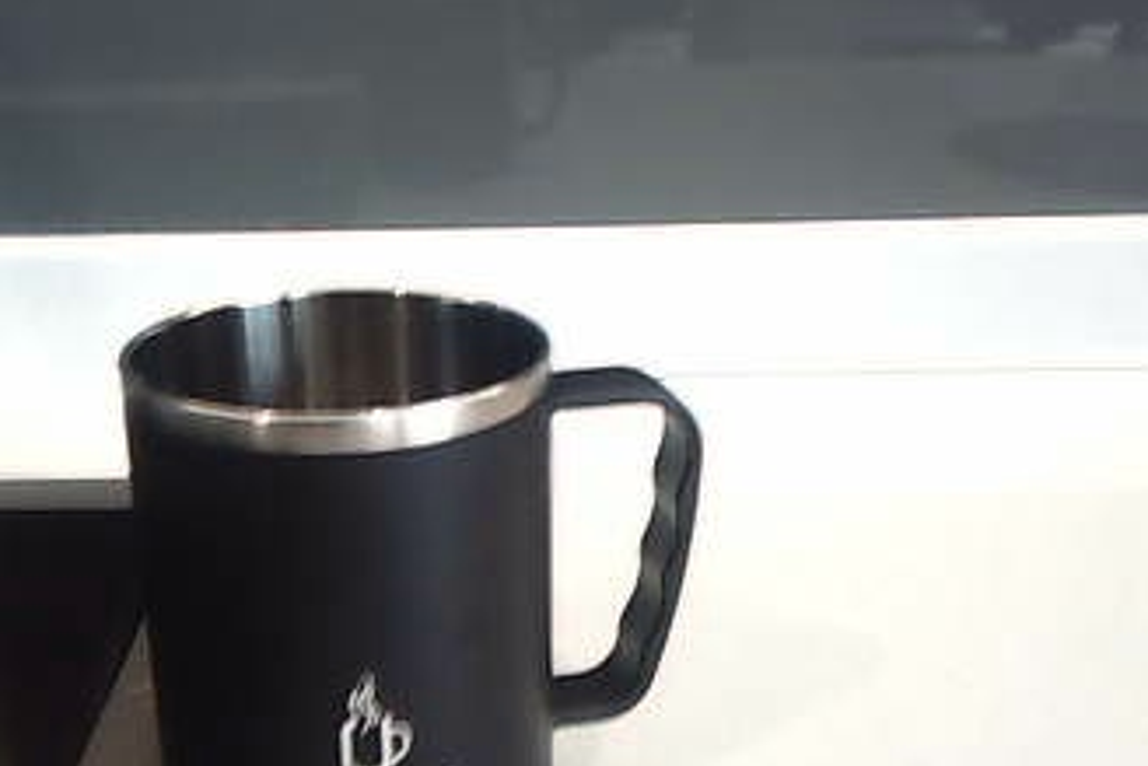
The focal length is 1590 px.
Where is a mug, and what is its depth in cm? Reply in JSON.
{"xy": [344, 445], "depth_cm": 27.4}
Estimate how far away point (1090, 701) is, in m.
0.389
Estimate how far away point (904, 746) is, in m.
0.373
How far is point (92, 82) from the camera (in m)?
0.607
